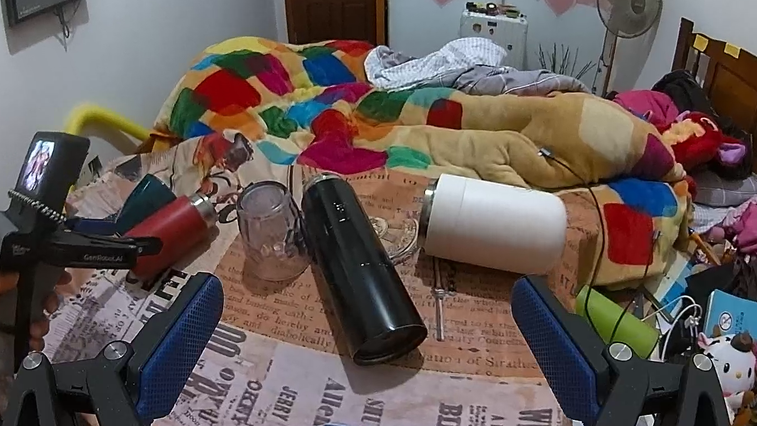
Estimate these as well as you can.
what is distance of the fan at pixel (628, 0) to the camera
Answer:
It's roughly 109.8 cm from the lens.
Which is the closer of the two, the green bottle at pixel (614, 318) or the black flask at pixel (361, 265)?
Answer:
It looks like the black flask is nearer.
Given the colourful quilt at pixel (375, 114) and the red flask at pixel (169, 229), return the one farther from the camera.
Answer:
Farther: the colourful quilt
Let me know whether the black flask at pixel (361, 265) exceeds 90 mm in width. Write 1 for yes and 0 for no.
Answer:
0
